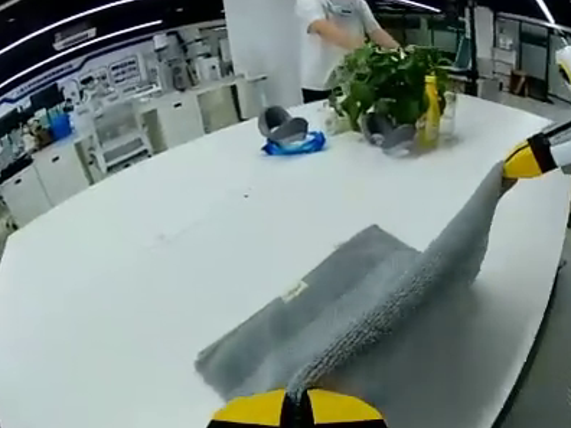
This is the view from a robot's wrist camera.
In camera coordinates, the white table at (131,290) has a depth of 44.7 cm.
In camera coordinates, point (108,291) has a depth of 45.2 cm.
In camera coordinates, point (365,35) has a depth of 167.6 cm.
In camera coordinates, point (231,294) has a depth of 41.2 cm.
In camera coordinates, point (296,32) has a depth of 295.9 cm.
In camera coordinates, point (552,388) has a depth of 19.7 cm.
